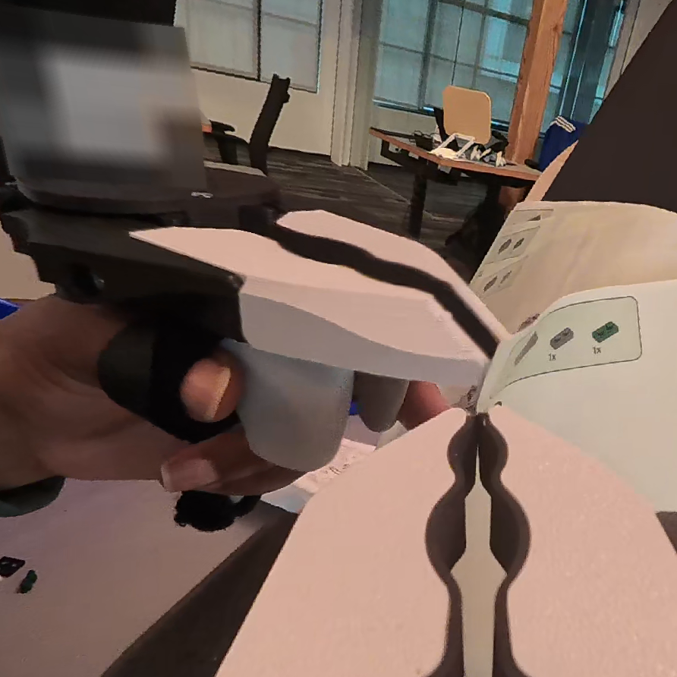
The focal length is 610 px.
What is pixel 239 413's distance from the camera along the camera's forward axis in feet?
0.59

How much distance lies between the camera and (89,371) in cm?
21.2

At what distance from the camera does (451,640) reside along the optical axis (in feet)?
0.22

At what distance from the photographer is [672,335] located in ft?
0.51

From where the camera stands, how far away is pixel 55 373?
22.0 cm
